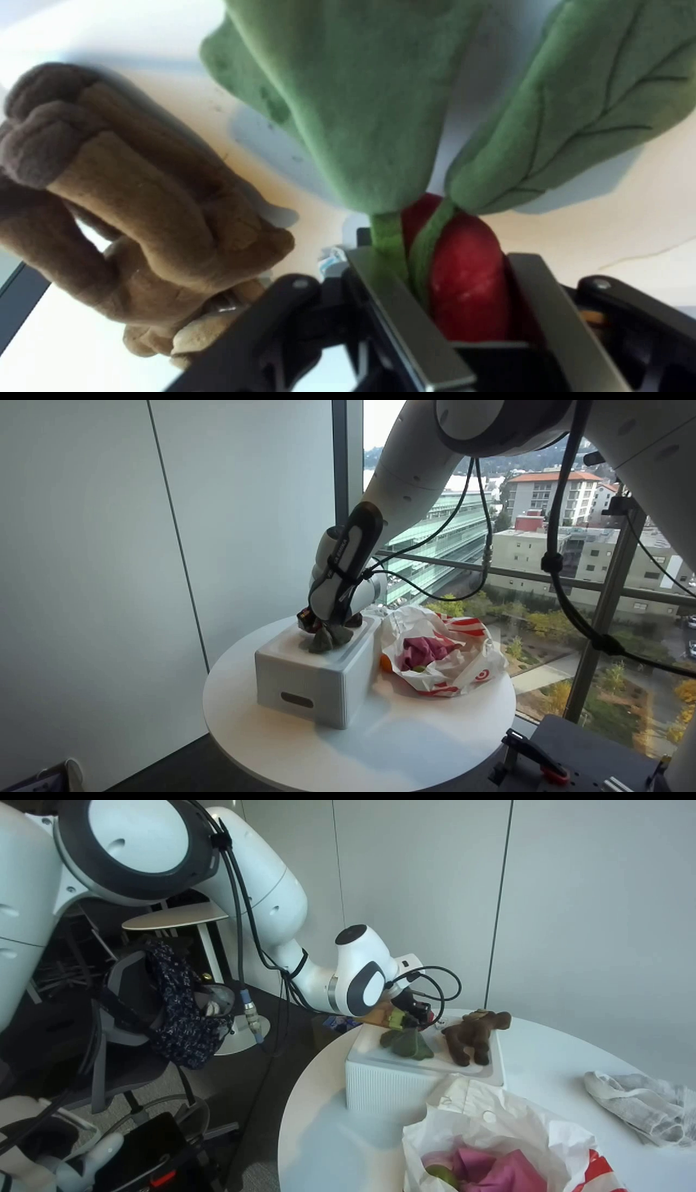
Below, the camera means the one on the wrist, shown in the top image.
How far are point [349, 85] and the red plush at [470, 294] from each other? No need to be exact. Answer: 0.07 metres
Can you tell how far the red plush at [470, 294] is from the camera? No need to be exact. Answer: 0.11 metres
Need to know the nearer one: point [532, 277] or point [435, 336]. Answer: point [435, 336]
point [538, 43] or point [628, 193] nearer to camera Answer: point [538, 43]
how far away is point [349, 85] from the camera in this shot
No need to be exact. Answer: 0.11 metres
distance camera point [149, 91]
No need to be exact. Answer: 0.16 metres
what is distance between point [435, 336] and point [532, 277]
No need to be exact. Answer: 0.05 metres
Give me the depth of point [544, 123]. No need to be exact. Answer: 0.10 metres
